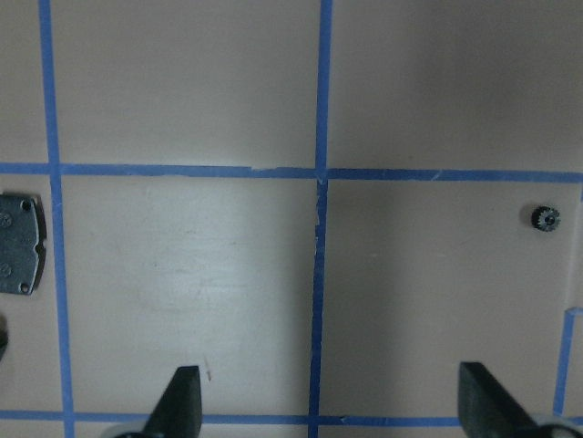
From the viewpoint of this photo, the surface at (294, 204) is 35.6 centimeters away.
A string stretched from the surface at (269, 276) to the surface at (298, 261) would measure 2.9 centimeters.
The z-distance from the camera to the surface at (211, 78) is 34.1 centimeters.
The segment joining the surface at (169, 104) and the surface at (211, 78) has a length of 4.0 centimeters.
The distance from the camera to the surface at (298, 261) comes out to 36.3 centimeters.
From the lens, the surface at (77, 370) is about 37.6 centimeters away.
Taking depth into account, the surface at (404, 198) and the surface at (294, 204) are 9.2 centimeters apart.
